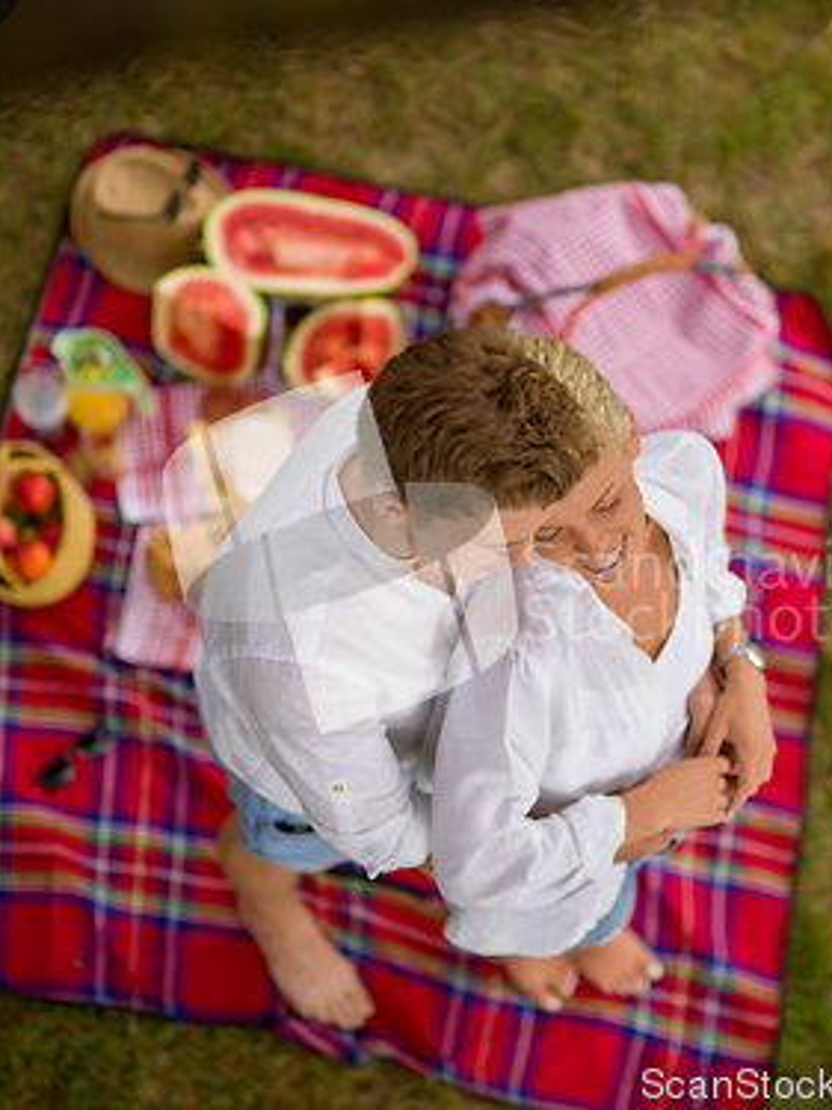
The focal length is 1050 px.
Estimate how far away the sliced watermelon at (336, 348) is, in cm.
315.2
